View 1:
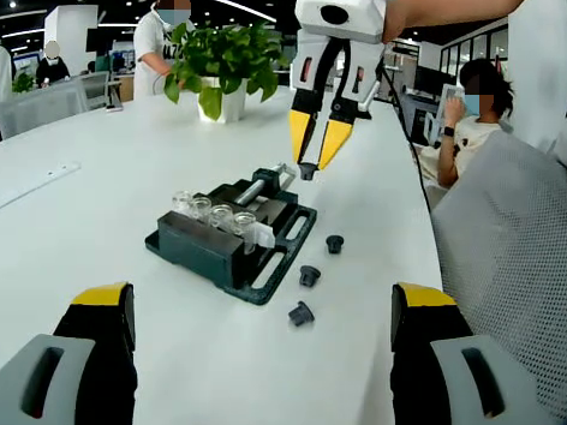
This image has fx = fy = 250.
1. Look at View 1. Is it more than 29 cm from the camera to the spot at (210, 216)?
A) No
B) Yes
A
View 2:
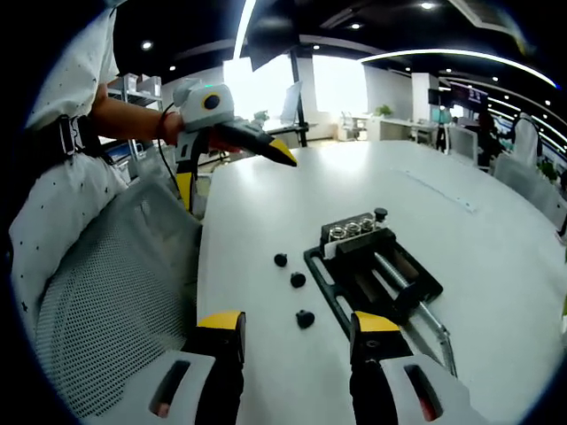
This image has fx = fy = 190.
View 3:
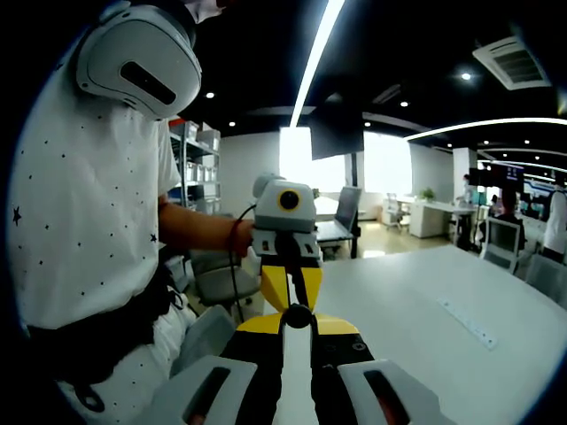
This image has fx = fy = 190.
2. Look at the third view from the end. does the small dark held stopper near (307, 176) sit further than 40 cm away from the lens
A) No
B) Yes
A
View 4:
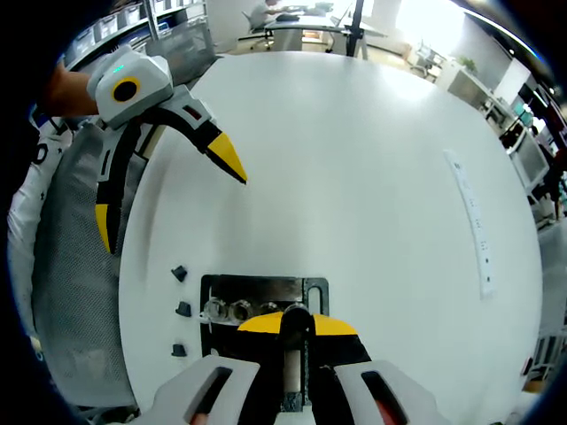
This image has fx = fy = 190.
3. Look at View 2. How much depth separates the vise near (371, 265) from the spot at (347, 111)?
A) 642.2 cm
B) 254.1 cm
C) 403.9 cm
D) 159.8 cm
C
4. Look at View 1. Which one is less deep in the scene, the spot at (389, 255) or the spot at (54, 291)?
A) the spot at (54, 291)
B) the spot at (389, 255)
A
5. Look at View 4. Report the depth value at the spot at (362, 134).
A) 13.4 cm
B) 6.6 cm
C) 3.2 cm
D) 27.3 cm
D
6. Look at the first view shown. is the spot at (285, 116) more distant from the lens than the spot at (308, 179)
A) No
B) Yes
B
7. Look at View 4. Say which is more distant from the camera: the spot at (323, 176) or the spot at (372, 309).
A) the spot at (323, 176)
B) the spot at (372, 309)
A
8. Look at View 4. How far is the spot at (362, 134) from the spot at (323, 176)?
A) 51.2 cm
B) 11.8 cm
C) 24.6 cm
B
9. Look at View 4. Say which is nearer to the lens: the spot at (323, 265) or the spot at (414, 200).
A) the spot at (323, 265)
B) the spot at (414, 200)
A
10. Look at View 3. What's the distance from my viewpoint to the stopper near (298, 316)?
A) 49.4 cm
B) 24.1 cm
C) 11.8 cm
C
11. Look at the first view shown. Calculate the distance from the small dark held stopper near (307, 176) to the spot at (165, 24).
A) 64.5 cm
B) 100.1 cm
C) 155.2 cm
C
